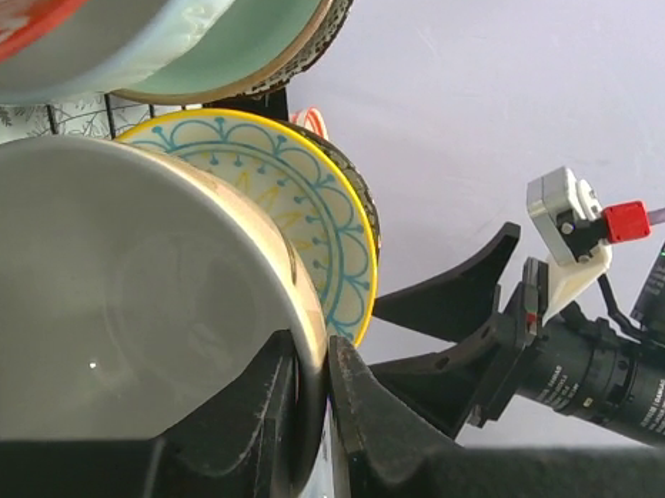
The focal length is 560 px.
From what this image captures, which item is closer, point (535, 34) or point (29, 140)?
point (29, 140)

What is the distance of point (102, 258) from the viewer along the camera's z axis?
156 mm

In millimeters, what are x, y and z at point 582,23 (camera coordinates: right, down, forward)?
(231, -208, 532)

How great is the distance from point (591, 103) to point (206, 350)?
0.50m

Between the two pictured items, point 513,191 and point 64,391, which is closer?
point 64,391

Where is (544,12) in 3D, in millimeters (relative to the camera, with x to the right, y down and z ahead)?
(196, -219, 534)

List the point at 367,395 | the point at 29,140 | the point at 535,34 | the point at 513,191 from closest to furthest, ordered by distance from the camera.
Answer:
the point at 367,395 < the point at 29,140 < the point at 535,34 < the point at 513,191

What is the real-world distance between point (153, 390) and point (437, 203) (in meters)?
0.46

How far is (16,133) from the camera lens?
0.20 metres

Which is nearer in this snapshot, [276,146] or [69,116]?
[276,146]

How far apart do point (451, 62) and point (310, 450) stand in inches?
19.77

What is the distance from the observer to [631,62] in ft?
1.75

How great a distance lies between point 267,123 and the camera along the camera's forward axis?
19.7cm

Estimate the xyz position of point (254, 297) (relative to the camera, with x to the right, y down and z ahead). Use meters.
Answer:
(-0.022, 0.014, 0.154)

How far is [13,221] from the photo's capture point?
5.41 inches

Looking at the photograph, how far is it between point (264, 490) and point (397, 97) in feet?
1.75

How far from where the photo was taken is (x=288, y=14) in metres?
0.18

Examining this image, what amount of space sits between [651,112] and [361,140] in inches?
10.82

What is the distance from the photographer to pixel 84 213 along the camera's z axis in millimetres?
142

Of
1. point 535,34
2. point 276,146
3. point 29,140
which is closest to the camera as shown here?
point 29,140

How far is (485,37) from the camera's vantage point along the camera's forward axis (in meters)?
0.55

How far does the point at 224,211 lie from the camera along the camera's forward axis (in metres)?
0.12

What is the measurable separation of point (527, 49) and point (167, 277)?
0.49m
